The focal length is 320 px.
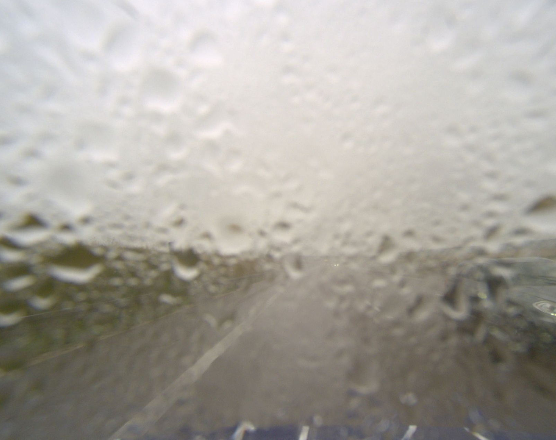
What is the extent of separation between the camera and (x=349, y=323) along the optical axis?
1026mm

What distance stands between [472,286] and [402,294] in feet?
15.3

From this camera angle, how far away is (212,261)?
1379 inches

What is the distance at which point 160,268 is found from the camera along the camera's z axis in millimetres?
22185

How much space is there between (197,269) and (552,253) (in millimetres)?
46268

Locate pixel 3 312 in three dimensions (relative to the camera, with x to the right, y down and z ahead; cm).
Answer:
(-773, 271, 950)

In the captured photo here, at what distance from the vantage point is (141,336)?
7875 mm

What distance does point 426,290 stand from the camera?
8.94 metres

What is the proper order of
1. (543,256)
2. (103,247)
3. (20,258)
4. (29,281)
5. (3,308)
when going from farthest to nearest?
(543,256) → (103,247) → (20,258) → (29,281) → (3,308)

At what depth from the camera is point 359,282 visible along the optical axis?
23.7 meters

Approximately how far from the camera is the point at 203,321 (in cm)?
960

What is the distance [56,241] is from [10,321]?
7.49m

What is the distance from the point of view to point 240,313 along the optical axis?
1073cm

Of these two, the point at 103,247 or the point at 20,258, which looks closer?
the point at 20,258

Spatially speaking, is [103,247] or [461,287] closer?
[461,287]

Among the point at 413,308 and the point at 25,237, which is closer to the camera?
the point at 413,308

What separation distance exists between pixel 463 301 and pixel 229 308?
824 cm

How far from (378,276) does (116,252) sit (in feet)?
55.2

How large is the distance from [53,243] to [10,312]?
7810 millimetres

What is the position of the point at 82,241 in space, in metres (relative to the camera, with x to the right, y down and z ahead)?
(-10.76, 1.36, 18.84)

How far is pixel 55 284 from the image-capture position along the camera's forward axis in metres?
12.5

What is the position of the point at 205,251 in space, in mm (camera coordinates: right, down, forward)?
(-8666, 4110, 39709)

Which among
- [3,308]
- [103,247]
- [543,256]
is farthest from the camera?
[543,256]
